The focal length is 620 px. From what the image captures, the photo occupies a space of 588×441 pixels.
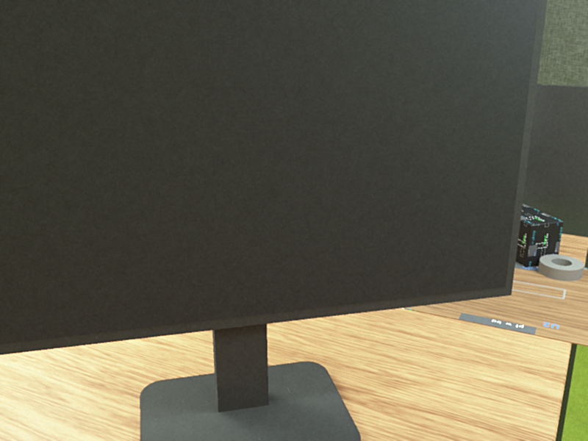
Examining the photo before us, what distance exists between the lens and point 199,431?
639mm

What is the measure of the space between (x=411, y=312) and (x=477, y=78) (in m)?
0.408

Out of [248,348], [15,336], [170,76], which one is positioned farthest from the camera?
[248,348]

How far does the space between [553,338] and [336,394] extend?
12.99 inches

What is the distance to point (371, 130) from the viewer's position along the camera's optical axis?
0.595 meters

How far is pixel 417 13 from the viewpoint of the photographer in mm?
569

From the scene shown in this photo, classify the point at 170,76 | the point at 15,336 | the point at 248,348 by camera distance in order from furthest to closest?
1. the point at 248,348
2. the point at 15,336
3. the point at 170,76

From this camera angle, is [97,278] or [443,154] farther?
[443,154]

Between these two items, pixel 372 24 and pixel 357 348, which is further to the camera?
pixel 357 348

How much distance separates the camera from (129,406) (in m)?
0.694

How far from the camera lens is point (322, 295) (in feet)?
2.100

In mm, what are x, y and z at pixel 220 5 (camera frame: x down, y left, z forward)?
(-183, 62, 528)

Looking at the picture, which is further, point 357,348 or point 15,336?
point 357,348

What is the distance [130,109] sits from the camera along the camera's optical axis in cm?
53.8

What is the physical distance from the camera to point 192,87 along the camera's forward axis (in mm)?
544

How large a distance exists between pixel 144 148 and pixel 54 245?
12.0cm

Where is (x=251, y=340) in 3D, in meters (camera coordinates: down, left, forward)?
(0.126, 0.044, 0.649)

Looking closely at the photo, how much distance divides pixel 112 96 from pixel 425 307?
1.873 ft

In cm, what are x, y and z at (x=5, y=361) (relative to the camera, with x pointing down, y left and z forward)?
(17.8, 36.5, 78.5)

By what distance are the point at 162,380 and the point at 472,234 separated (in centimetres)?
39.1

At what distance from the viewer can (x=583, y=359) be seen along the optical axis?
253.1 cm

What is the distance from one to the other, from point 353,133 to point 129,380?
1.323ft

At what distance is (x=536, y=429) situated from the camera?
0.654m
